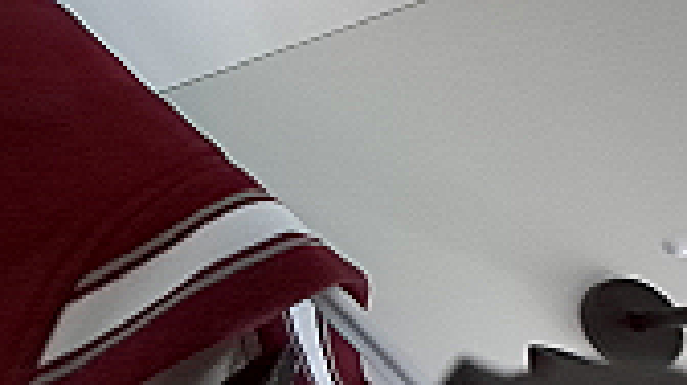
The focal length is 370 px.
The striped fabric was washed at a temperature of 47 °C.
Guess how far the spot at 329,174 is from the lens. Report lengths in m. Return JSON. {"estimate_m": 0.233}
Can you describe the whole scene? A dark red piece of fabric with white and grey stripes near its edge fills the left side of the view. Behind it is a plain pale grey surface with a thin dark line across the top. Some dark, blurry objects, one of them round, sit in the lower right corner.
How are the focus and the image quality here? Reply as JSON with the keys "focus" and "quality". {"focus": "soft", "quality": "low"}
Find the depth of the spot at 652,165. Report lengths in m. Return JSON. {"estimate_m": 0.227}
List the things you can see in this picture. Striped red fabric, pale surface, grey bar, dark round object
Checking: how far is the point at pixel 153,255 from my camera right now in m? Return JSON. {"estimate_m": 0.110}
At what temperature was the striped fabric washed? The striped fabric was washed at 47 °C.
